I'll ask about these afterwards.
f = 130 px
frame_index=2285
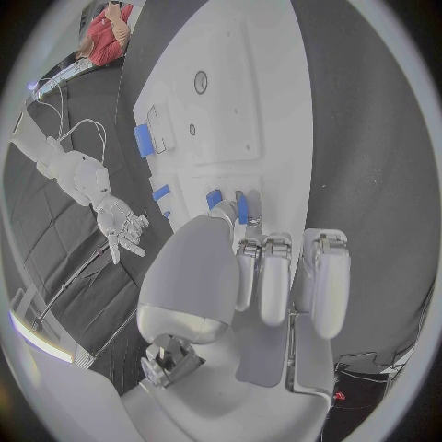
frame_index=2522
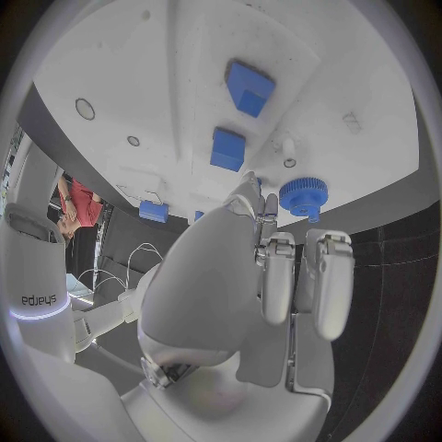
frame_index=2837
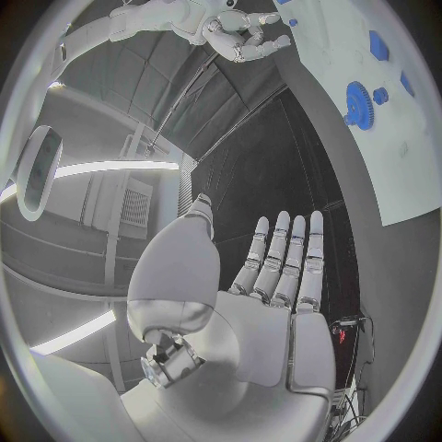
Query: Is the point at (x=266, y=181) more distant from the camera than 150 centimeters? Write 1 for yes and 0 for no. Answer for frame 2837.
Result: 0
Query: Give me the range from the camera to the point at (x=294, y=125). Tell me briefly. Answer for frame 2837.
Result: 68.6 centimeters from the camera.
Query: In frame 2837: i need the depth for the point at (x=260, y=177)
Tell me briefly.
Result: About 83.7 centimeters.
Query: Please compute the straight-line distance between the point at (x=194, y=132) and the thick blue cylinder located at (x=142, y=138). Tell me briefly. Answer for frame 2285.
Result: Best guess: 17.1 centimeters.
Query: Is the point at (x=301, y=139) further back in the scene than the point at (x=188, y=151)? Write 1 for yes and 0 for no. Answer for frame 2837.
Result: 0
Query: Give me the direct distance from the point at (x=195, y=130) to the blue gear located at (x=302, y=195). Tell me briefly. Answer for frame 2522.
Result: The distance is about 12.2 centimeters.
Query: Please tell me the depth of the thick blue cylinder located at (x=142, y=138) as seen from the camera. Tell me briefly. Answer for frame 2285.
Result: Depth: 22.0 centimeters.
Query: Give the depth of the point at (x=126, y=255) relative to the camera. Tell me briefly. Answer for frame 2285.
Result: Roughly 89.6 centimeters.
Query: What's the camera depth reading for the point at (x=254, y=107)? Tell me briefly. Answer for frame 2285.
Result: It's about 9.4 centimeters away.
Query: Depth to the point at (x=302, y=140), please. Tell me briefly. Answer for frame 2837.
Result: Around 65.7 centimeters.
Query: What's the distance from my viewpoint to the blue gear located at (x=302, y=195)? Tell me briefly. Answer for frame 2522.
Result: Roughly 12.3 centimeters.
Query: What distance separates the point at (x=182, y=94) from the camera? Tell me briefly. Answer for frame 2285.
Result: Its depth is about 12.9 centimeters.
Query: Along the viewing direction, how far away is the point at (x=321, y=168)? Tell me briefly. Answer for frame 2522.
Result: Looks like 9.7 centimeters.
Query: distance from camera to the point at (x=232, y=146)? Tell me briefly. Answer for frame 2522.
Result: Estimated at 7.7 centimeters.
